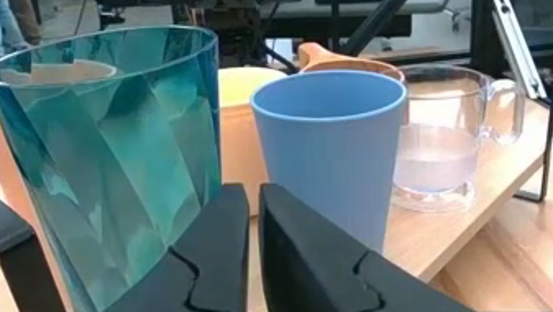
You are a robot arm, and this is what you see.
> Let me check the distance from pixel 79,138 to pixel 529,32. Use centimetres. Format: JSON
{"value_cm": 76.5}
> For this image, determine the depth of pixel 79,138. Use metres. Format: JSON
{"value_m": 0.168}
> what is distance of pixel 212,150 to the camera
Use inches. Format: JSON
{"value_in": 8.1}
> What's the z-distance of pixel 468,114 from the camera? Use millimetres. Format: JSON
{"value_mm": 357}
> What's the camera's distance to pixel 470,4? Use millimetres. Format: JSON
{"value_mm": 779}
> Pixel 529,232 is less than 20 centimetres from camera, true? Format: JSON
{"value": false}
